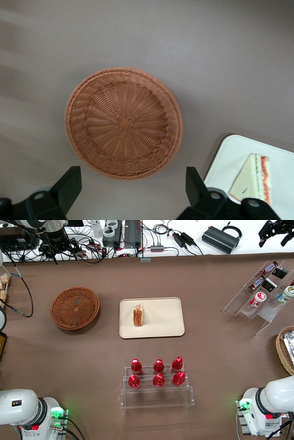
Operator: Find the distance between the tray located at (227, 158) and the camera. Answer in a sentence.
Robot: In camera coordinates, the tray located at (227, 158) has a depth of 0.497 meters.
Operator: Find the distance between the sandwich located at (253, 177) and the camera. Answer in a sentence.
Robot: The sandwich located at (253, 177) appears at a camera distance of 0.452 meters.
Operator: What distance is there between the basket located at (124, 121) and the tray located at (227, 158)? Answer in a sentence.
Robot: From the basket located at (124, 121) to the tray located at (227, 158) it is 0.305 meters.
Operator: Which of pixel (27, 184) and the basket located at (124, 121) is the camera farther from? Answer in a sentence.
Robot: Checking pixel (27, 184) against the basket located at (124, 121), the farther from the camera turns out to be pixel (27, 184).
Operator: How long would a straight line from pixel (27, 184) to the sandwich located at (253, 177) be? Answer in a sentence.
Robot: A straight line from pixel (27, 184) to the sandwich located at (253, 177) would be 0.668 meters long.
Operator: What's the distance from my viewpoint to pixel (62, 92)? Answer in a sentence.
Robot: Pixel (62, 92) appears at a camera distance of 0.486 meters.
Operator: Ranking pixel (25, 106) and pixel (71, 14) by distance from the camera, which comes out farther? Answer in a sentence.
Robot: Checking pixel (25, 106) against pixel (71, 14), the farther from the camera turns out to be pixel (25, 106).
